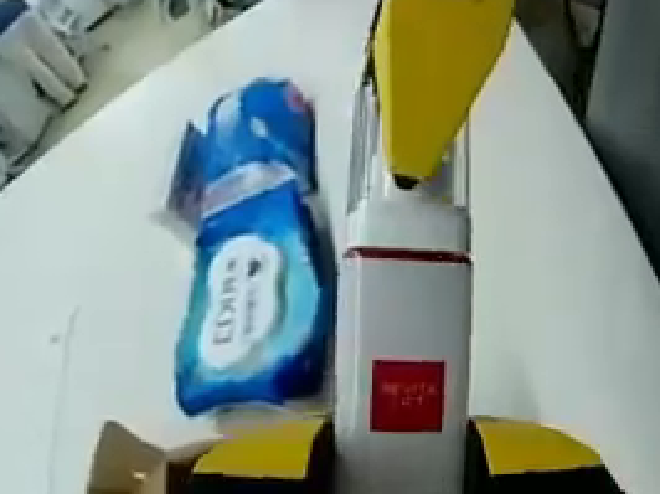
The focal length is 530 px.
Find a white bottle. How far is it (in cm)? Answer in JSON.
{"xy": [403, 371], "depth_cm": 10.6}
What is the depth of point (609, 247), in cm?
30.3
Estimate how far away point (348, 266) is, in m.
0.108
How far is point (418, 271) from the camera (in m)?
0.107
